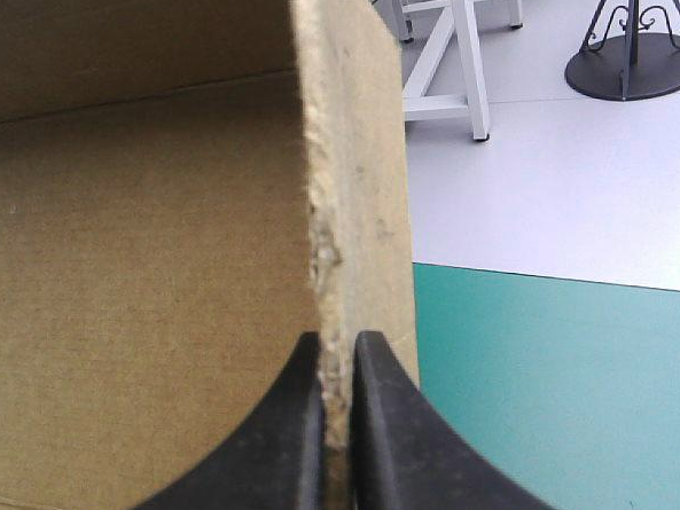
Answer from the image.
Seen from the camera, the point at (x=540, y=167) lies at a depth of 8 ft.
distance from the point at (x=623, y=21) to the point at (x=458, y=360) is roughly 9 ft
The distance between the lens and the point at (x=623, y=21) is 9 ft.
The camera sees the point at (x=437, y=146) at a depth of 9 ft.
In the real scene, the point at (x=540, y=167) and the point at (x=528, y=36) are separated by 4 ft, point to point.
